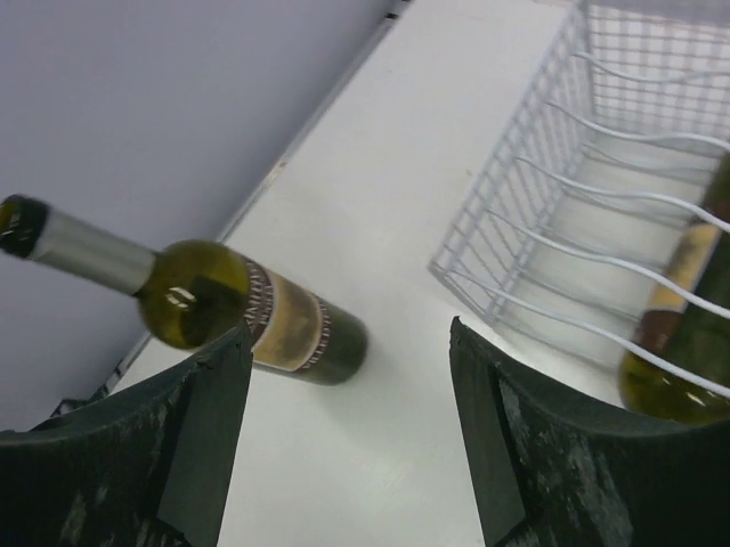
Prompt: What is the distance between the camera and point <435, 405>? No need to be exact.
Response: Roughly 0.38 m

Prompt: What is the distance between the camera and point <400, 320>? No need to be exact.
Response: Roughly 0.42 m

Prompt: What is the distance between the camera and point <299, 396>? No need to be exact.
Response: Roughly 0.44 m

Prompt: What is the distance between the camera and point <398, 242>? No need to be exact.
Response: Roughly 0.45 m

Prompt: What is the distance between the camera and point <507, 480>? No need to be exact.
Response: Roughly 0.09 m

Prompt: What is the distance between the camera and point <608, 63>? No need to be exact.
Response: Roughly 0.41 m

